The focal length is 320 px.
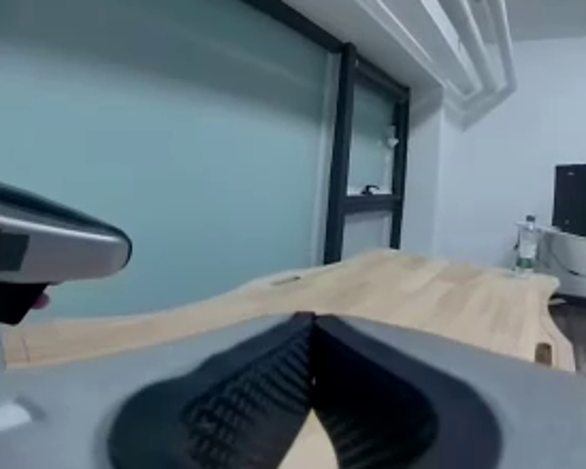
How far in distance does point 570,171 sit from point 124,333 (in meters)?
2.672

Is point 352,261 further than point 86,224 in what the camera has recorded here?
Yes

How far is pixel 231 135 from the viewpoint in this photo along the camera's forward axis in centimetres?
119.9

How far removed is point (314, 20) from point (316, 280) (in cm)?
116.6

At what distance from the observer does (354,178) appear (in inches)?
79.34

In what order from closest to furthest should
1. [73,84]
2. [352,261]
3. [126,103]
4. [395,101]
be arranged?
[73,84] < [126,103] < [352,261] < [395,101]

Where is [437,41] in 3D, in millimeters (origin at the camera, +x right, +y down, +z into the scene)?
(997, -1275, 1801)

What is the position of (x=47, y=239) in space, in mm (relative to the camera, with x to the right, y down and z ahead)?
(-119, 8, 140)

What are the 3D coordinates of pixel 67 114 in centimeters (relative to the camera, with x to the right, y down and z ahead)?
(-63.3, -30.2, 75.1)

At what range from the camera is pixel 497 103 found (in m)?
2.662

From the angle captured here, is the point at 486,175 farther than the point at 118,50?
Yes

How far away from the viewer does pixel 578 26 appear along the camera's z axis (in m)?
2.023

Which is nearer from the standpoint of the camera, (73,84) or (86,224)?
(86,224)

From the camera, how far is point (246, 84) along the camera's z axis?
119.1 cm

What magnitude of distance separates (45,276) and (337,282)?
0.902 metres

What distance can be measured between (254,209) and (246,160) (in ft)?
0.718

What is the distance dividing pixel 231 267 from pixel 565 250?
9.167 feet

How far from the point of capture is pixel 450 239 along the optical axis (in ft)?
10.109

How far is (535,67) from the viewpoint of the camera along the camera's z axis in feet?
7.766

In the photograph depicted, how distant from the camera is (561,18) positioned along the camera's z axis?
2102mm

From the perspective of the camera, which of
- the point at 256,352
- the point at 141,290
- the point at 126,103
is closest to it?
the point at 256,352

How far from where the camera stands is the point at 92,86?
77.8 centimetres

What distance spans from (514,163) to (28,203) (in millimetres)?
3403
